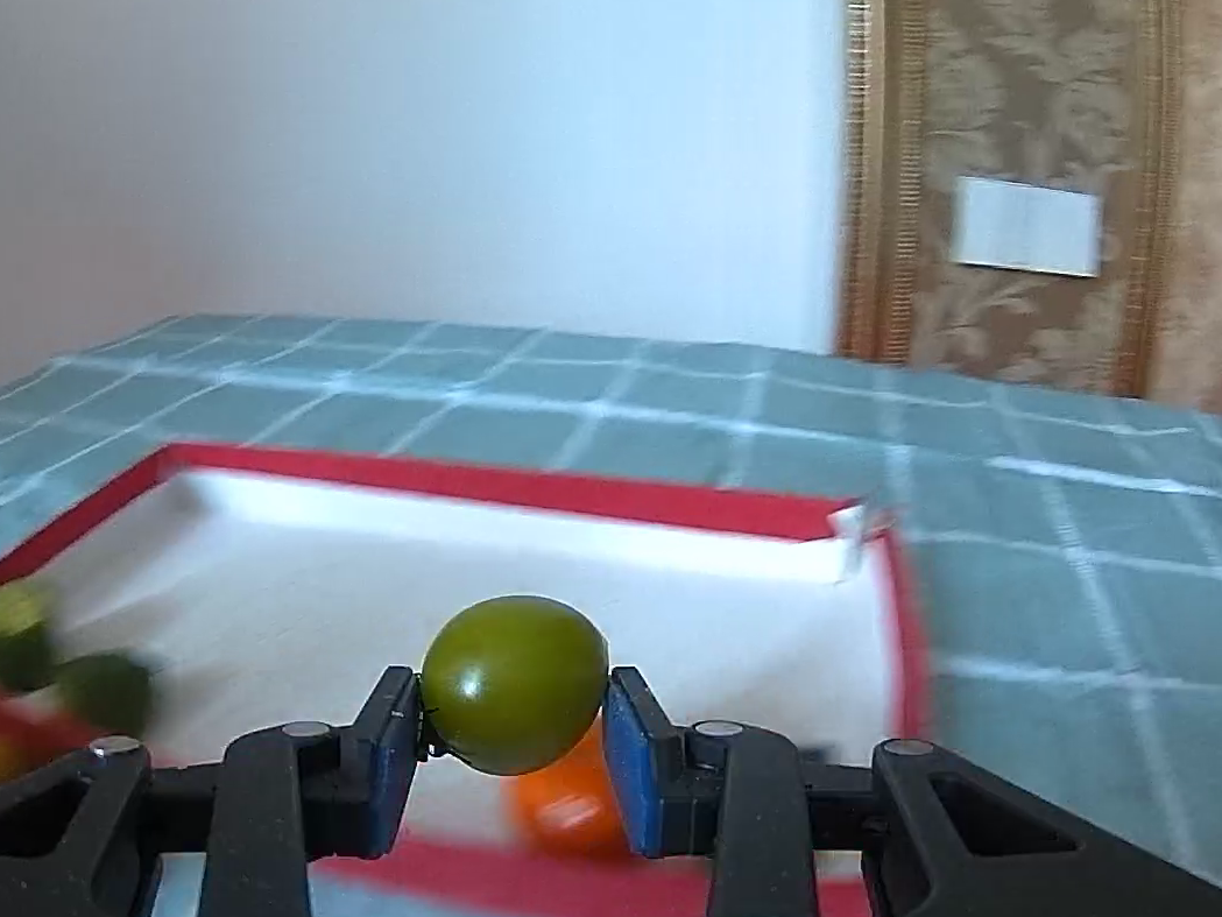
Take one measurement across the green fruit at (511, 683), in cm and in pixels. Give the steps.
Physical size ≈ 2.8 cm
Edges: (470, 766), (553, 599)
Apparent size = √((553 - 470)² + (766 - 599)²) = 186 px
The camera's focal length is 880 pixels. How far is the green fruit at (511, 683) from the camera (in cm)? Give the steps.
Depth = focal length × physical size / apparent size = 880 × 2.8 / 186 = 13.2 cm
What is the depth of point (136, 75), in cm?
85.0
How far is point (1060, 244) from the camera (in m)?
0.768
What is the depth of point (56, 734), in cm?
21.8
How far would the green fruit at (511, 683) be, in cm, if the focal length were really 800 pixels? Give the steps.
Depth = focal length × physical size / apparent size = 800 × 2.8 / 186 = 12.0 cm
